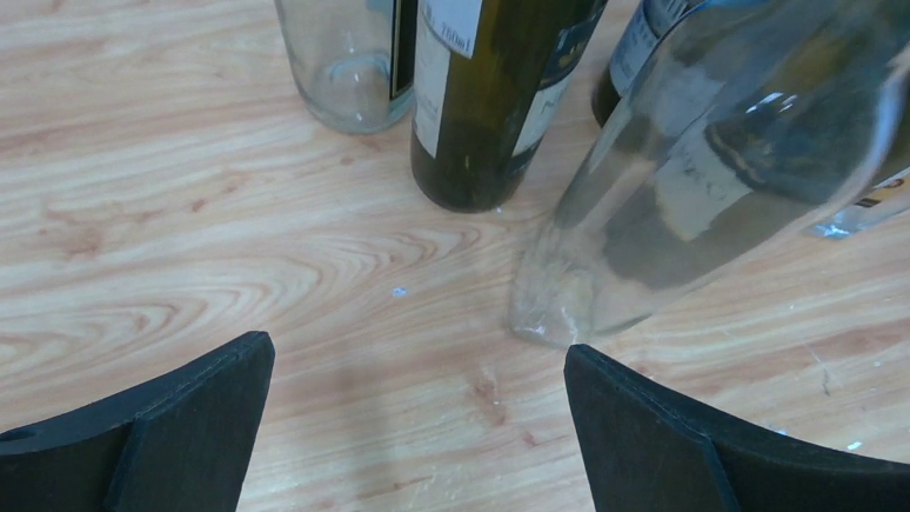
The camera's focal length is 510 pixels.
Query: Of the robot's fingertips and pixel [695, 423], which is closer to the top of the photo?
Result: The robot's fingertips
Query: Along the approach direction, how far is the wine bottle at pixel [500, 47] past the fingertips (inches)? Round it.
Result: 4in
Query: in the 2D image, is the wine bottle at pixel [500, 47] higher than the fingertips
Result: Yes
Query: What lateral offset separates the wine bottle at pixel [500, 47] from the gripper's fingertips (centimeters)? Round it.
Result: Right 3cm
